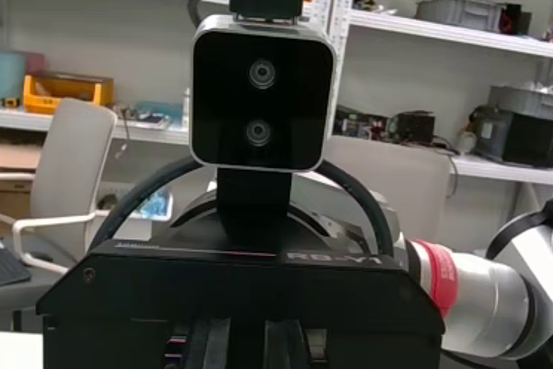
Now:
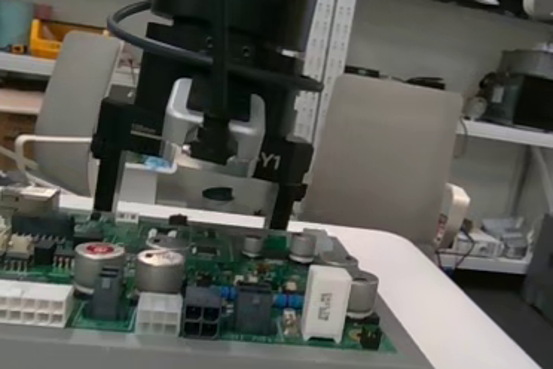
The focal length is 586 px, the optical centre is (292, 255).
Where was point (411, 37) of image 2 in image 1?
[401, 73]
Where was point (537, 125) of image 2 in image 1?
[526, 161]
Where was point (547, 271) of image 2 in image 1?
hidden
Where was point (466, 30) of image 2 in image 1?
[455, 65]
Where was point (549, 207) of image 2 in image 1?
hidden
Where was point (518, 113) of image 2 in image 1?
[507, 150]
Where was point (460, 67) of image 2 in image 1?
[449, 100]
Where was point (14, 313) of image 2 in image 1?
out of view
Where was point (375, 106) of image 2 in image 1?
[365, 168]
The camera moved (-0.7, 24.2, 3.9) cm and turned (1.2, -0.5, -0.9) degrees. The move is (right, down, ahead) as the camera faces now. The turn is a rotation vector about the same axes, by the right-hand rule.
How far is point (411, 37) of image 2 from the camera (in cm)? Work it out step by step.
In image 1: (401, 73)
Lens distortion: small
Without the rotation = (401, 73) rotated by (-1.2, 0.5, 0.9) degrees = (408, 88)
Shift in y = 88 - 37 = 51 px
Pixels from centre = 88 - 255 = -167 px
Depth = (focal length * move down - pixels from centre * move ahead) / shift = (586 * 24.2 - (-167) * 3.9) / 51 = (14181.2 - (-651.3)) / 51 = 14832.5 / 51 = 290.8 cm
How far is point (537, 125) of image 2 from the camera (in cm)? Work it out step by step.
In image 1: (526, 161)
Lens distortion: small
Without the rotation = (526, 161) rotated by (-1.2, 0.5, 0.9) degrees = (533, 177)
Shift in y = 177 - 125 = 52 px
Pixels from centre = 177 - 255 = -78 px
Depth = (focal length * move down - pixels from centre * move ahead) / shift = (586 * 24.2 - (-78) * 3.9) / 52 = (14181.2 - (-304.2)) / 52 = 14485.4 / 52 = 278.6 cm
